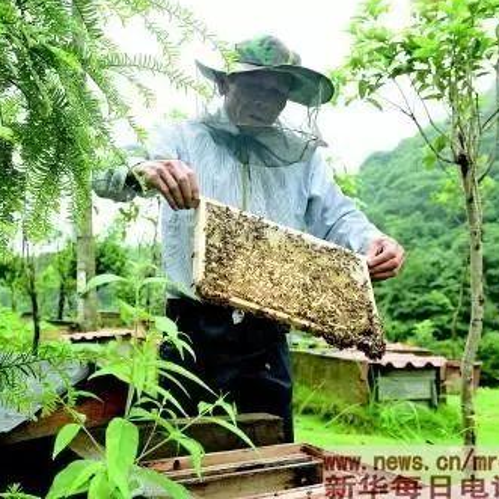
Q: Give the true size of the wide-brimmed hat at column 279, row 64 along its longest axis. Report lengths in metres.
A: 0.39
